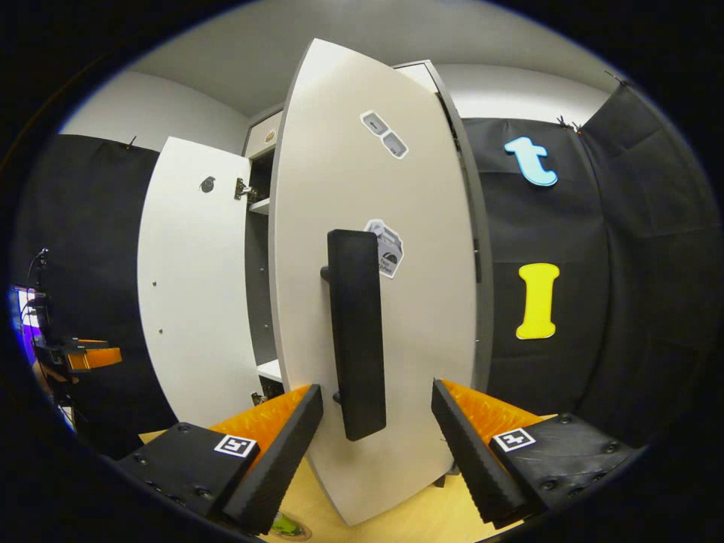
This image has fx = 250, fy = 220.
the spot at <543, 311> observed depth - 691 millimetres
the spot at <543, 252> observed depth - 701 millimetres
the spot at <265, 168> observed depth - 553 millimetres
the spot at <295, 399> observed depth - 118 millimetres
